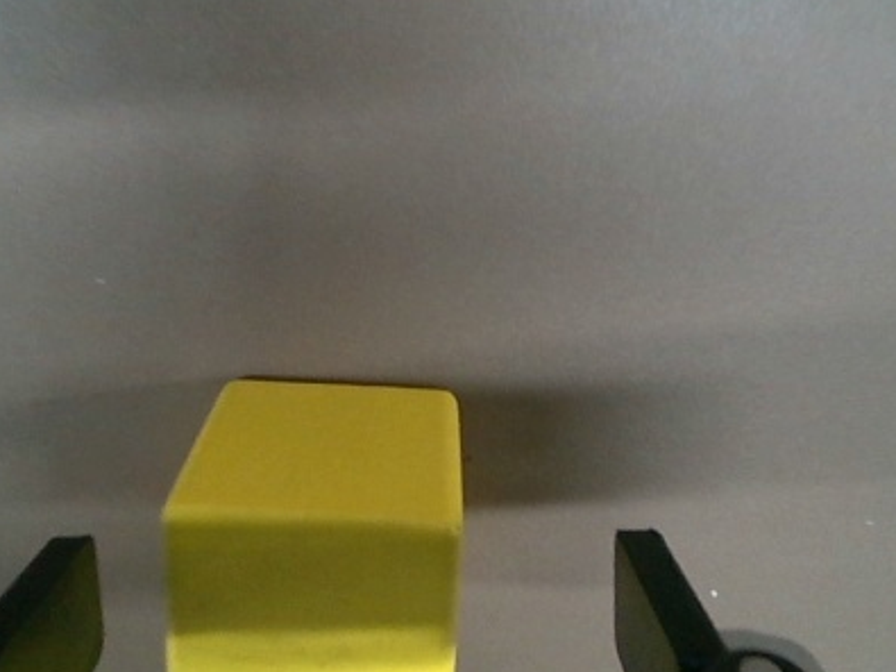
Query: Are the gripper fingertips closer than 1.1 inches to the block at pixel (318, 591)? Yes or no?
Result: Yes.
